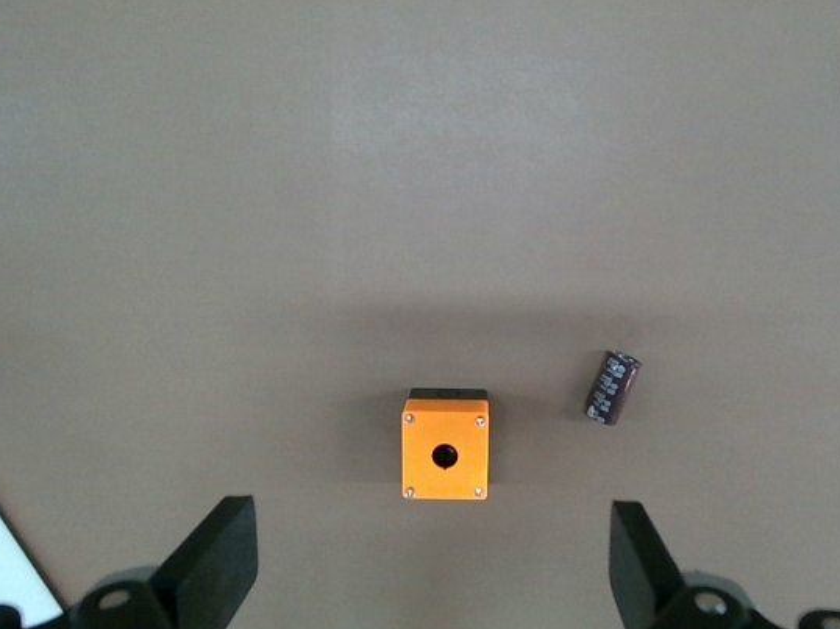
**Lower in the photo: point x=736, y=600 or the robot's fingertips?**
point x=736, y=600

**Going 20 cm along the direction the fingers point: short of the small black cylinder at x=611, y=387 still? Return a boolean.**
true

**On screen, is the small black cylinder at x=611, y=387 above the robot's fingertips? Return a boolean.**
true

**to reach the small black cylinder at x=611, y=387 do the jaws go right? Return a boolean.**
true

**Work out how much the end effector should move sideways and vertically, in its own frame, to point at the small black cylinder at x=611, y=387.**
right 13.0 cm and down 6.3 cm

